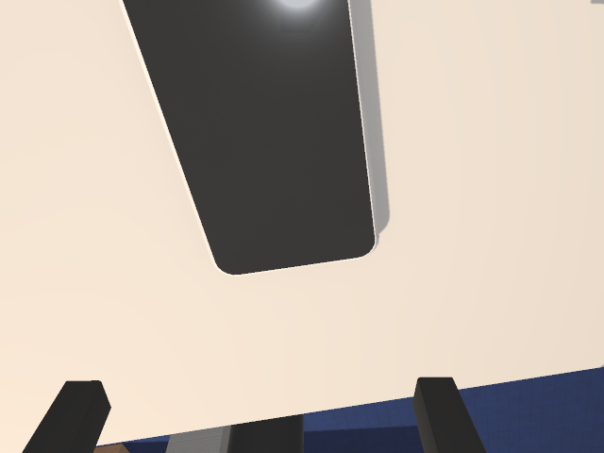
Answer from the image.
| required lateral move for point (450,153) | right |
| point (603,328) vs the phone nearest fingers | phone |
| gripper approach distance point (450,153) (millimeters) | 82 |
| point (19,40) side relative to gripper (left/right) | left |
